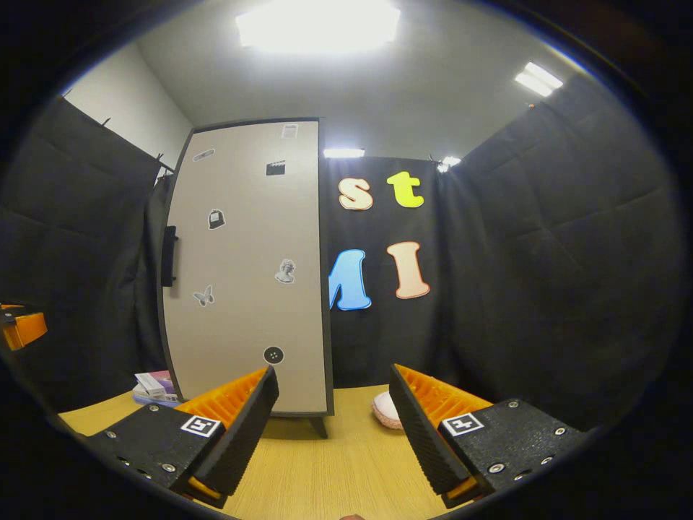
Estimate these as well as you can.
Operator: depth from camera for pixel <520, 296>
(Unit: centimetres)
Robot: Estimated at 60.0 centimetres.
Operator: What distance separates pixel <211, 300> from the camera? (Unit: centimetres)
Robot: It's about 41.2 centimetres away.
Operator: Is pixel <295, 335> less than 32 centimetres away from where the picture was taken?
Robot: no
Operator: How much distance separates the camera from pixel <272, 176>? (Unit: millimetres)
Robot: 467 millimetres or so.
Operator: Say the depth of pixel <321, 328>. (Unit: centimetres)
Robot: I'd say 44.4 centimetres.
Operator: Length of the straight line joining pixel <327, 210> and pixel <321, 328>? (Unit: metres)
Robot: It comes to 0.279 metres.
